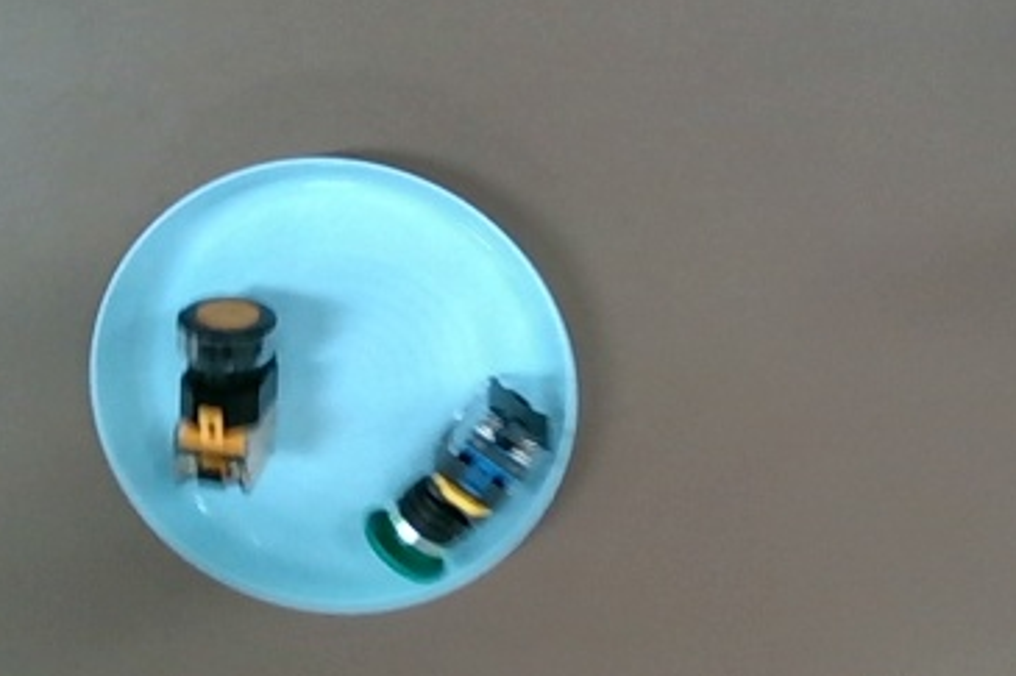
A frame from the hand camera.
estimated width of the light blue plate seen at (402, 296): 185 mm
the light blue plate seen at (402, 296) observed depth: 425 mm
